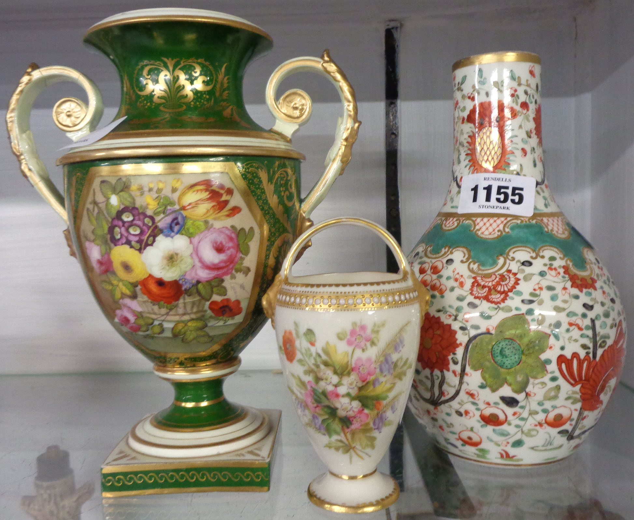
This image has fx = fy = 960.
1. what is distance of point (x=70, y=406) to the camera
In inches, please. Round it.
roughly 27 inches
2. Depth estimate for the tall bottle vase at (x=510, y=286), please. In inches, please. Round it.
roughly 20 inches
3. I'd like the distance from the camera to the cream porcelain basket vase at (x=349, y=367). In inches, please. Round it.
roughly 19 inches
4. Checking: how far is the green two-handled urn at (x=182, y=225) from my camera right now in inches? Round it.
roughly 20 inches
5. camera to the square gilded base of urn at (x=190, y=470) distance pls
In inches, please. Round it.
roughly 21 inches
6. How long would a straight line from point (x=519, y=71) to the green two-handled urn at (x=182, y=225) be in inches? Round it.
roughly 8 inches
